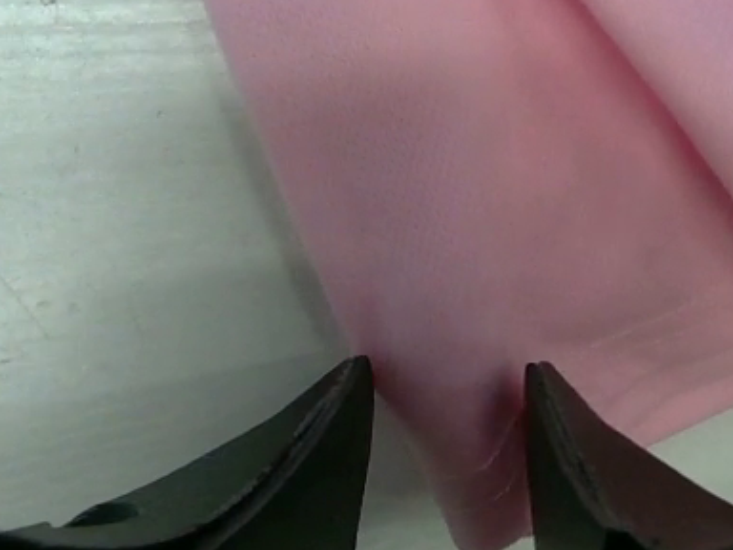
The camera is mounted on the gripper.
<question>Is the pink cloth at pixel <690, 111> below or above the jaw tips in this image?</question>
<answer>above</answer>
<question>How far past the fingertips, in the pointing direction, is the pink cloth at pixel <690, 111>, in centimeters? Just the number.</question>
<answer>3.8</answer>
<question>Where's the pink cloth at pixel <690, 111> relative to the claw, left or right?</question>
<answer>right</answer>
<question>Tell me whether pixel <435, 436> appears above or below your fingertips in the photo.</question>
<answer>below</answer>
